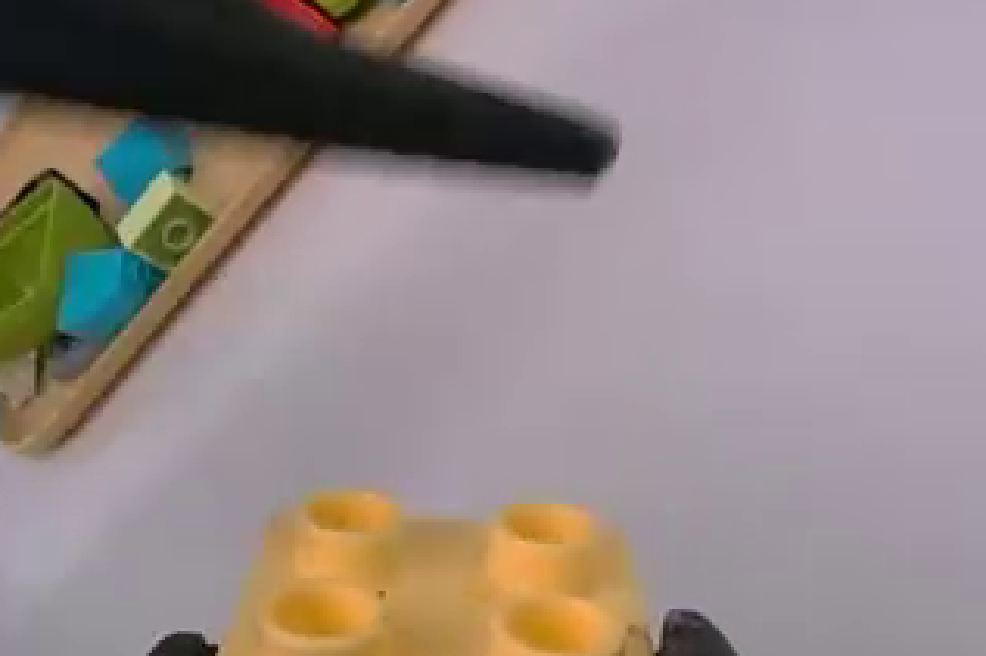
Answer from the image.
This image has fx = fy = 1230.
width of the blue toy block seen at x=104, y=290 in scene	3 cm.
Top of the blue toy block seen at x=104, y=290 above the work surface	4 cm.
